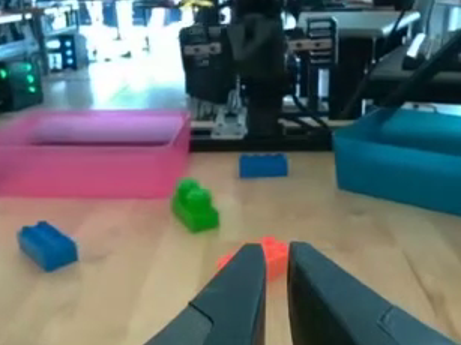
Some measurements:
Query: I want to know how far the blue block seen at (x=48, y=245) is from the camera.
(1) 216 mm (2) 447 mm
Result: (2)
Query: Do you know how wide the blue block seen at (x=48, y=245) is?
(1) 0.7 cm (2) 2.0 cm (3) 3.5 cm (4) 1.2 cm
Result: (3)
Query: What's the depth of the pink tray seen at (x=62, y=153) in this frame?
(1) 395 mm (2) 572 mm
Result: (2)
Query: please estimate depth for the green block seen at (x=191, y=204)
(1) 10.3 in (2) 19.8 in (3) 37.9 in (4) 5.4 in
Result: (2)
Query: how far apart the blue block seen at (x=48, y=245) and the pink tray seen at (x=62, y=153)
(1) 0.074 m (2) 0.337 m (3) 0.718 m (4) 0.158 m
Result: (4)
